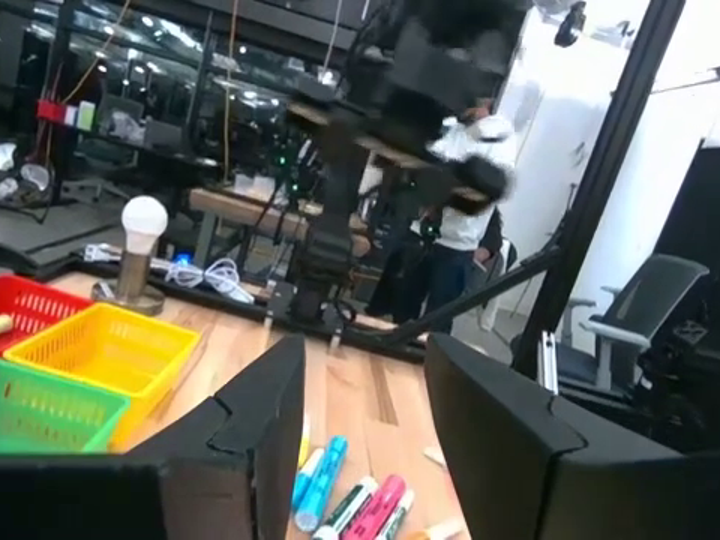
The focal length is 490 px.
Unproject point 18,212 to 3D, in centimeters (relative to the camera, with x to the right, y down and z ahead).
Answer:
(-282.3, -47.7, 380.1)

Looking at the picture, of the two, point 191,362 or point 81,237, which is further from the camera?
point 81,237

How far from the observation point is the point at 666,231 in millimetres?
2716

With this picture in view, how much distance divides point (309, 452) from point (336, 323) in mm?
327

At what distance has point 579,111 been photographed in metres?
3.862

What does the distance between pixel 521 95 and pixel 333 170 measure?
11.932 feet

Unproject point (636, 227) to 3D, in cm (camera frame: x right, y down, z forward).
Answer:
(197.5, -30.4, 360.4)

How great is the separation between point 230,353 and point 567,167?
3.903 meters

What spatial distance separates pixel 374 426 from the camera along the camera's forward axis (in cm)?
54.5

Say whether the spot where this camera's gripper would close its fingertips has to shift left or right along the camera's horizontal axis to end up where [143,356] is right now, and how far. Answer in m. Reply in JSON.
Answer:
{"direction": "left", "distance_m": 0.231}

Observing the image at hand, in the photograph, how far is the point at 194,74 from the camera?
3.749m

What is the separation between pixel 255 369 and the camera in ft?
0.275

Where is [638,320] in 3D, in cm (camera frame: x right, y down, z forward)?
(116.6, 21.3, 211.2)

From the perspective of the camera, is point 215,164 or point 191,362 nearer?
point 191,362

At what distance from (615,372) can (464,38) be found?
6.531 feet

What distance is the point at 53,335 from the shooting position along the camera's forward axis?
1.362 feet

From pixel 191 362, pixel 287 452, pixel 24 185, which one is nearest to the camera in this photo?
pixel 287 452

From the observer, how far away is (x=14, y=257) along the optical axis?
597 mm

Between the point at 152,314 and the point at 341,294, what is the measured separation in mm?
290

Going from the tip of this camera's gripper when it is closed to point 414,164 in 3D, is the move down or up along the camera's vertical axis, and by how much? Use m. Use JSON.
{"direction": "up", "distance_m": 0.103}

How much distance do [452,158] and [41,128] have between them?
4334mm

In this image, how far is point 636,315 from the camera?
2.149 metres

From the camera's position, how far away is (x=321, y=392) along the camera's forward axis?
1.927 feet

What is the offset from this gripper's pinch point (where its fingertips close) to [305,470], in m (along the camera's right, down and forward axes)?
(-0.050, 0.154, 0.306)

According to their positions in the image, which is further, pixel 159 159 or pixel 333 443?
pixel 159 159

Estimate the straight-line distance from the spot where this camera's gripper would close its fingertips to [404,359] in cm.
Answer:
68.1

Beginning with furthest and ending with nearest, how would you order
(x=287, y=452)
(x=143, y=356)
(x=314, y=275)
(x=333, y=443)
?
1. (x=314, y=275)
2. (x=143, y=356)
3. (x=333, y=443)
4. (x=287, y=452)
